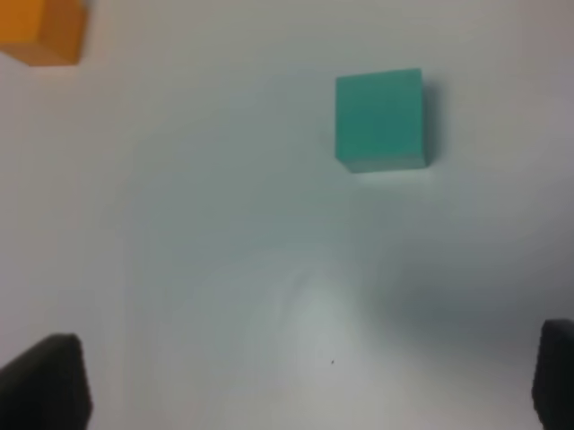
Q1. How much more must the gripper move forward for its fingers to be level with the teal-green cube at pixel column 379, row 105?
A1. 0.169 m

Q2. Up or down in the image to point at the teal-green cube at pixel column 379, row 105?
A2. up

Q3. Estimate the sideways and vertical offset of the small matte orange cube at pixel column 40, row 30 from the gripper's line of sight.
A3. left 0.159 m, up 0.052 m

